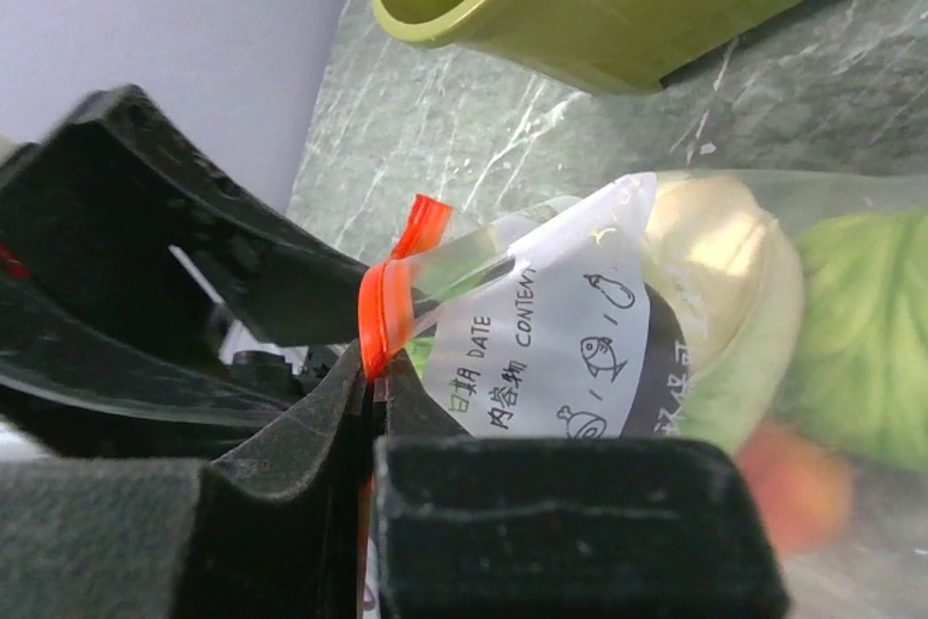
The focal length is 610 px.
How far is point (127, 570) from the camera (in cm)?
3.1
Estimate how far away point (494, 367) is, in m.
0.157
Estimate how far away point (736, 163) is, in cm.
33.0
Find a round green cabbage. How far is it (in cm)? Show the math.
Pixel: (883, 388)
Opposite edges: (882, 214), (882, 461)
Apparent size = 461 - 214 = 247 px
Actual size ≈ 10.0 cm
Depth = focal length * actual size / apparent size = 610 * 10.0 / 247 = 24.7 cm
